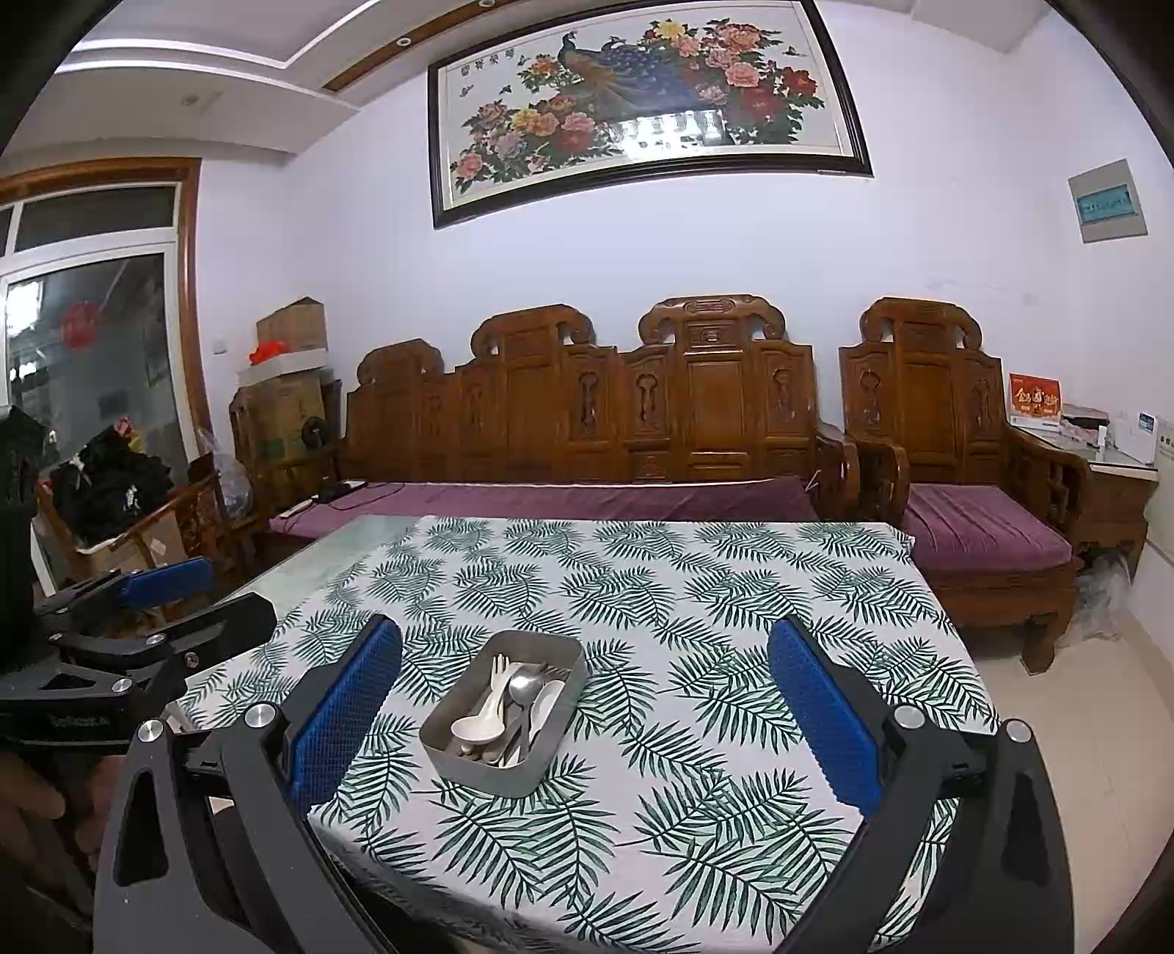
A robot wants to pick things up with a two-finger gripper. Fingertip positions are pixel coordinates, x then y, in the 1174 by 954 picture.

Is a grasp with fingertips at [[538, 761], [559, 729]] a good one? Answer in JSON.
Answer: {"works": false, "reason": "too_narrow"}

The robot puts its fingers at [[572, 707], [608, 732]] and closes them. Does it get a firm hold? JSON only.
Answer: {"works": false, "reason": "finger_hits_object"}

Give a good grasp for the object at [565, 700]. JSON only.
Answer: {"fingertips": [[532, 732], [565, 762]]}

